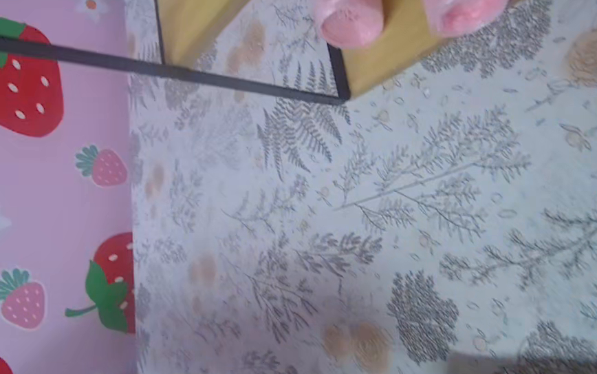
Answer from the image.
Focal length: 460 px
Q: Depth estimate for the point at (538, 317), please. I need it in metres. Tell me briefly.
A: The distance from the camera to the point at (538, 317) is 0.290 metres.
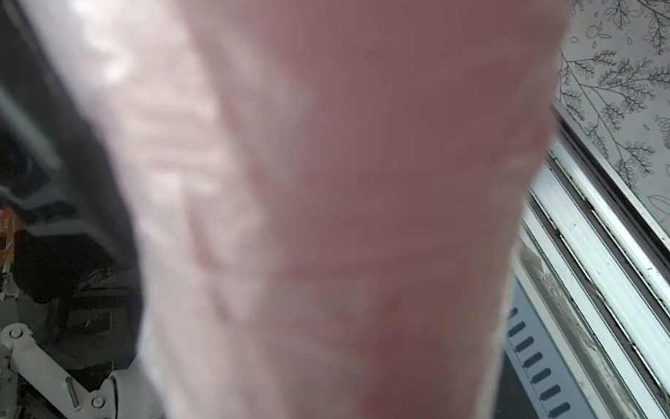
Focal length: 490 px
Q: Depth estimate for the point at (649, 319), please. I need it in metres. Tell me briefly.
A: The distance from the camera to the point at (649, 319) is 0.323 metres.
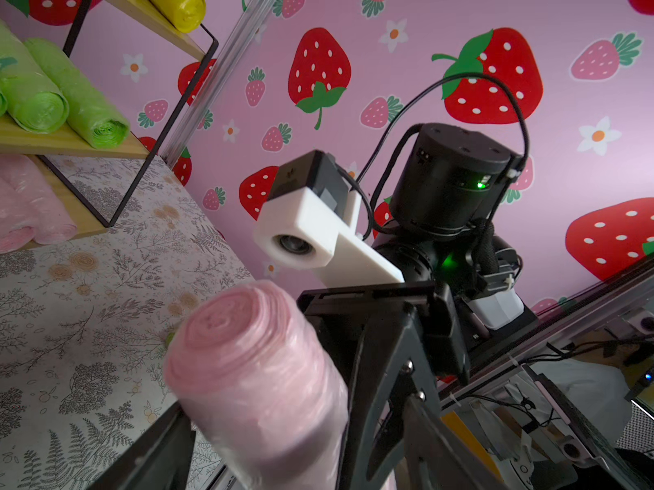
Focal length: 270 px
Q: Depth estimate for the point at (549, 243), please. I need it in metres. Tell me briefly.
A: The distance from the camera to the point at (549, 243) is 0.607 metres.
